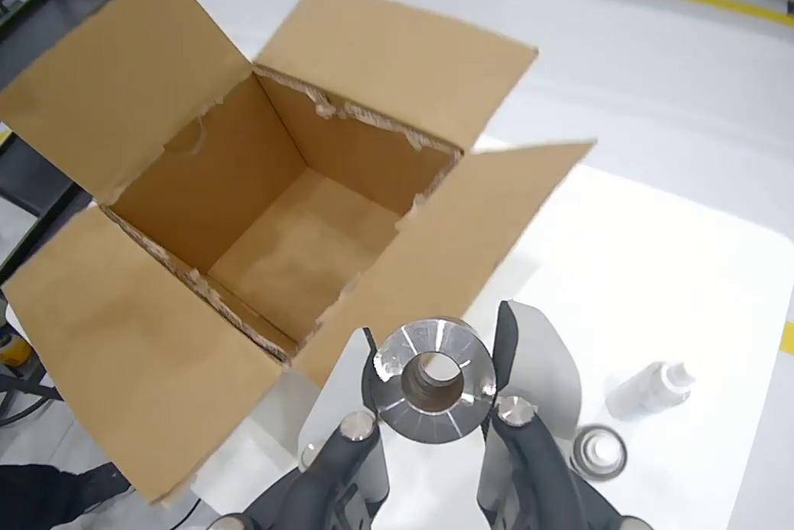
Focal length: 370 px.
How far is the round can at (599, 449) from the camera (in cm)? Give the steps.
Real size ≈ 3.9 cm
Endpoints: (597, 479), (602, 426)
Size in the image = √((602 − 597)² + (479 − 426)²) = 53 px
Depth = focal length × real size / size in the image = 370 × 3.9 / 53 = 27.2 cm
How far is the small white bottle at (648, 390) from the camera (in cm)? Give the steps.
Real size ≈ 3.7 cm
Endpoints: (639, 371), (659, 412)
Size in the image = √((659 − 639)² + (412 − 371)²) = 46 px
Depth = focal length × real size / size in the image = 370 × 3.7 / 46 = 29.8 cm
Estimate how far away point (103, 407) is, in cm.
25.4
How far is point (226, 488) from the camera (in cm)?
39.1
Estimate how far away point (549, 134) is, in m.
1.358
